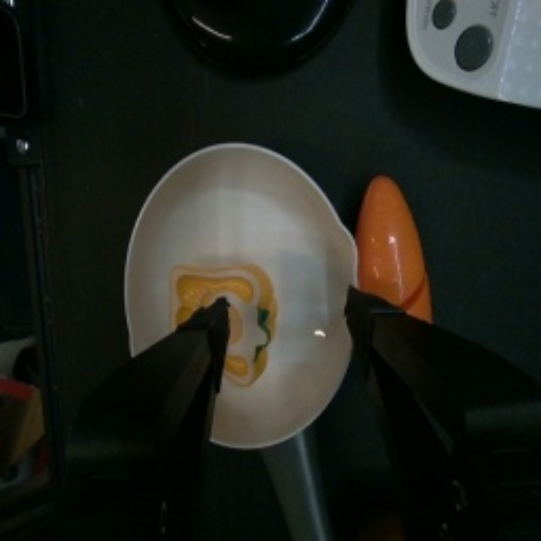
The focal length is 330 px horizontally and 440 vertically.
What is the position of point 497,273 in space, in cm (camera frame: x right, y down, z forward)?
(12.5, 0.2, 18.3)

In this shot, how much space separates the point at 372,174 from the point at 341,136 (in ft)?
0.078

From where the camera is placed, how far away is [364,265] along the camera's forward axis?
0.512ft

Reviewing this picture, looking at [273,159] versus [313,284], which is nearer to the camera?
[273,159]

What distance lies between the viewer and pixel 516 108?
0.173m

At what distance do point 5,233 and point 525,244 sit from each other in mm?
307

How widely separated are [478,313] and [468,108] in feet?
0.278

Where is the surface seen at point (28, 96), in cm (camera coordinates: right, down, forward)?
(-14.3, -7.6, 19.3)

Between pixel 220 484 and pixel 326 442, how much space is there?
7.2cm

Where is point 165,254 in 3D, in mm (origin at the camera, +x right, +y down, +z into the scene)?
(-58, -6, 181)

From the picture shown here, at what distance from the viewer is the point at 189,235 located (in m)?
0.183

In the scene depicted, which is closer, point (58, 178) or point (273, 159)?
point (273, 159)

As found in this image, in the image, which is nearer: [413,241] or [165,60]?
[413,241]

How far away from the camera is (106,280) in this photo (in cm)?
20.6

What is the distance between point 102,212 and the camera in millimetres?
202

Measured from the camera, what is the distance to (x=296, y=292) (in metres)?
0.188

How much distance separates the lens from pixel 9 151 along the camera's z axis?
0.641ft

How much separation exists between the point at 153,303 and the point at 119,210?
0.173ft

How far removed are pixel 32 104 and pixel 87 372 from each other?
127 millimetres

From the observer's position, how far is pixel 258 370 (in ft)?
0.576

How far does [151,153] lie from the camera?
195 millimetres
